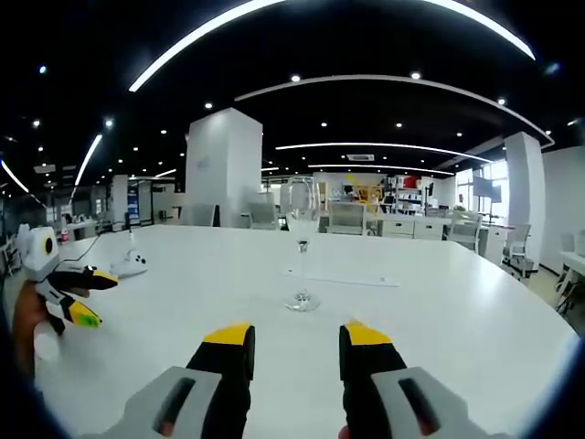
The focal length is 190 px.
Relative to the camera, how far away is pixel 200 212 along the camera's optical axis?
5.837 ft

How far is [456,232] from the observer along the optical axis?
1954 mm

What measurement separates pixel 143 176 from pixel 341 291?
6.85 m

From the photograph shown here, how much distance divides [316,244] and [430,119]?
154.88 inches

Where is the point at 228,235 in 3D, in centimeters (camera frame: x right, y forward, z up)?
(-38.0, 107.4, -1.8)

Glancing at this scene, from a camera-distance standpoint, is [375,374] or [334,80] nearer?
[375,374]

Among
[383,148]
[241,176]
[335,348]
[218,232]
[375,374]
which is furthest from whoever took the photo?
[383,148]

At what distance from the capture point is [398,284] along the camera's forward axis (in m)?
0.40

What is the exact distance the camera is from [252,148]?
121.59 inches

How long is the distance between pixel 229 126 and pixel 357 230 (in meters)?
2.35

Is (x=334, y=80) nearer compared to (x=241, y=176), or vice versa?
(x=334, y=80)

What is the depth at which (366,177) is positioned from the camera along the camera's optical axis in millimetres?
5048

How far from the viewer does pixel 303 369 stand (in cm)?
18.8

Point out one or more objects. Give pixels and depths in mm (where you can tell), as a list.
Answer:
- stemmed glass (302, 247)
- counter (457, 311)
- flat pale strip (352, 280): 451 mm

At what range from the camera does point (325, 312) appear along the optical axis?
0.32m

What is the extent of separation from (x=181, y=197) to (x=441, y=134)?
5.64m

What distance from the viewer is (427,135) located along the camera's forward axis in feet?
10.96

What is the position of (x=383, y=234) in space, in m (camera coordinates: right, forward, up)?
(1.120, 2.269, -0.027)
